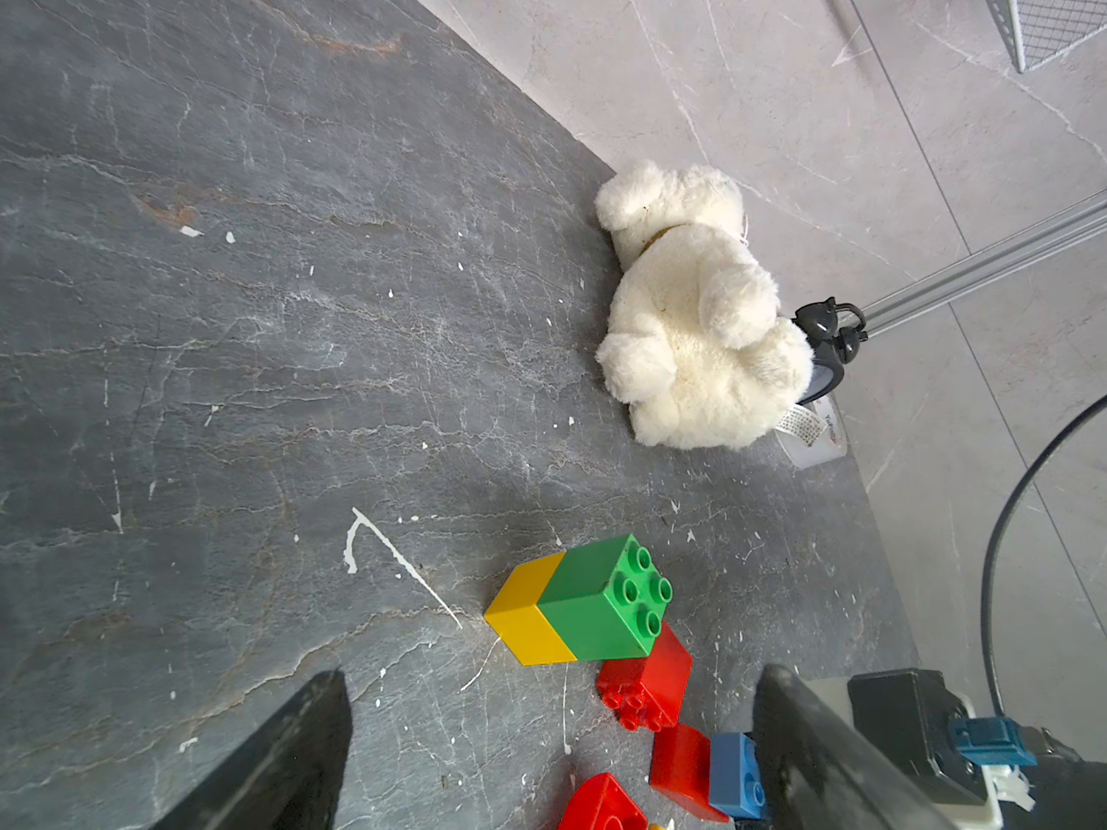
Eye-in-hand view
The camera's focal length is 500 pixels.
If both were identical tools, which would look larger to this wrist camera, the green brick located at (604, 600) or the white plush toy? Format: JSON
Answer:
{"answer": "the green brick"}
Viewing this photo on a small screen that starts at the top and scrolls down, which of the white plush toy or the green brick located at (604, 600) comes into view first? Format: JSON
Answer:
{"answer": "the white plush toy"}
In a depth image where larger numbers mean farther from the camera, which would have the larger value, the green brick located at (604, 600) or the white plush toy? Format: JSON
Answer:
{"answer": "the white plush toy"}
